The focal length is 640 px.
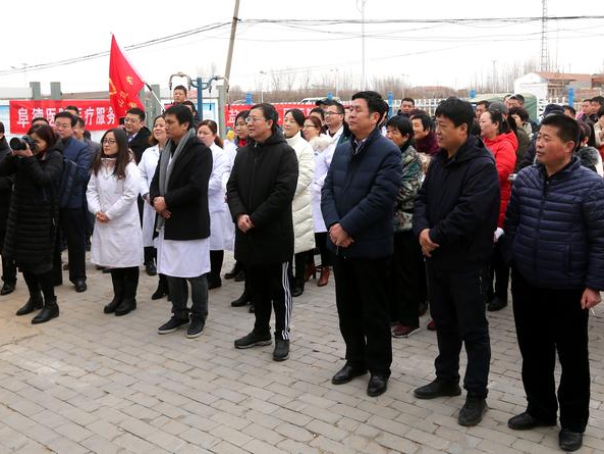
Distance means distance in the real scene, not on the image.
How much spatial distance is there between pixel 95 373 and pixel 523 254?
10.3 ft

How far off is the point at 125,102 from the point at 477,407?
716cm

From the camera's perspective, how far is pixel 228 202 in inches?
199

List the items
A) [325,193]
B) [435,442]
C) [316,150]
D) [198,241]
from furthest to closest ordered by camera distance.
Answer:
[316,150] > [198,241] > [325,193] > [435,442]

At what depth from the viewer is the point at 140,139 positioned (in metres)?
7.57

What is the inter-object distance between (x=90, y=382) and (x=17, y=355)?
3.11ft

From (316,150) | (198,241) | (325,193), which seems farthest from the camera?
(316,150)

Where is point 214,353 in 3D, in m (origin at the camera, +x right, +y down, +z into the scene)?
(-0.70, 1.01, 5.09)

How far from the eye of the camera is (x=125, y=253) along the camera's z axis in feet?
19.9

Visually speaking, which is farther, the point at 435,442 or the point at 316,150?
the point at 316,150

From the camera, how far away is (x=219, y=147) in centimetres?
708

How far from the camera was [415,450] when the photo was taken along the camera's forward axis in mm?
3532

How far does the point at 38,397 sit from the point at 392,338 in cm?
279

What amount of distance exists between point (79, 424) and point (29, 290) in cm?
302

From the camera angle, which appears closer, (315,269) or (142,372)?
(142,372)

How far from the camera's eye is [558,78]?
172ft

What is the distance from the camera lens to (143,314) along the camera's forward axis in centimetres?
615

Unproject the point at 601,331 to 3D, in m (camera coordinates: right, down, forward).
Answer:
(2.56, 0.89, 5.50)

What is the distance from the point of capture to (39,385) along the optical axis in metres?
4.53

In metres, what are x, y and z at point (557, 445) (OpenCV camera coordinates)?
(1.41, 1.21, 3.55)

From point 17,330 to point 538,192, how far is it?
459 centimetres

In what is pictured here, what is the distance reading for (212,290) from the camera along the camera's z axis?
7.03m

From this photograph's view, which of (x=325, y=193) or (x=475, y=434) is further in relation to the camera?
(x=325, y=193)
